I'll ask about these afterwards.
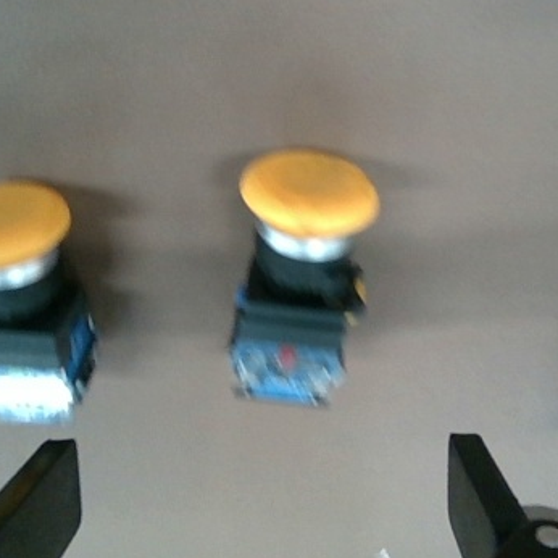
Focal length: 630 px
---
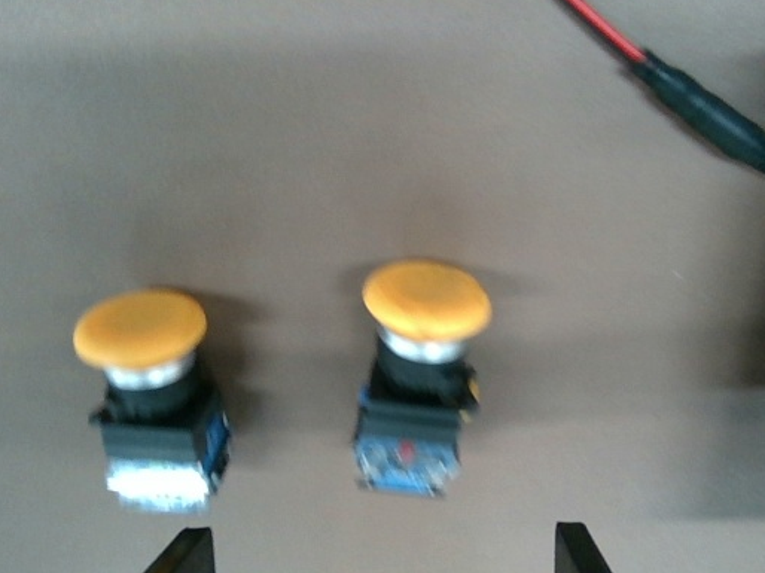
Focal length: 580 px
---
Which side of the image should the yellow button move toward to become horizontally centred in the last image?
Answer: Right.
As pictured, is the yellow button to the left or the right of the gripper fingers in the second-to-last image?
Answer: Left.
